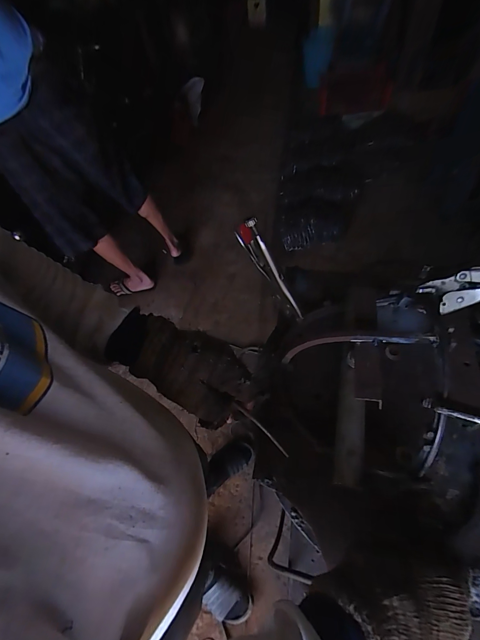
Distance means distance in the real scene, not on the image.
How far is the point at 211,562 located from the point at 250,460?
1.074ft

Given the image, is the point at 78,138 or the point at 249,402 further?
the point at 78,138

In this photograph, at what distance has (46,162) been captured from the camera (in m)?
1.001

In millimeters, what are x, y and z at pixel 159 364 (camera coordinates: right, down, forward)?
(-89, 49, 350)

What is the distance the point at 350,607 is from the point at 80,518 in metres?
0.213

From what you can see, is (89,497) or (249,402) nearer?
(89,497)

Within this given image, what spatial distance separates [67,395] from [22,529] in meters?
0.077

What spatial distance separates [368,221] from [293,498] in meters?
1.683

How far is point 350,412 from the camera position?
1.245 feet

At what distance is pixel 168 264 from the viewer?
176.3 cm

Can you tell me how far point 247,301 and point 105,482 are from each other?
1.512m

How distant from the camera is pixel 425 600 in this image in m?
0.251

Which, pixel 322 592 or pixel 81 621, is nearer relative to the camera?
pixel 81 621

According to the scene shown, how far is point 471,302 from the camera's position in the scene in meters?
0.387

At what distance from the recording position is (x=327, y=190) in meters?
1.945

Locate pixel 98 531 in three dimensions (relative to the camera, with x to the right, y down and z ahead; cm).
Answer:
(-9.4, 14.1, 21.1)

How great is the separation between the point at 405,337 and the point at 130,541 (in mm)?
319

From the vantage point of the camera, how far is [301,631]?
234 mm

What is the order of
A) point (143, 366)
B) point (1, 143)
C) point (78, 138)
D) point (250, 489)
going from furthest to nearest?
1. point (250, 489)
2. point (78, 138)
3. point (1, 143)
4. point (143, 366)

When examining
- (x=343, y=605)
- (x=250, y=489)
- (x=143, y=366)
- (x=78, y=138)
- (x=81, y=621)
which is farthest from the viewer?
(x=250, y=489)

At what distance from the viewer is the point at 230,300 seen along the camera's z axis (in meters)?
1.730

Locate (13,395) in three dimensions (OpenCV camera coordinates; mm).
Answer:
(-131, 44, 184)

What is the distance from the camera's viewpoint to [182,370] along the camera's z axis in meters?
0.346
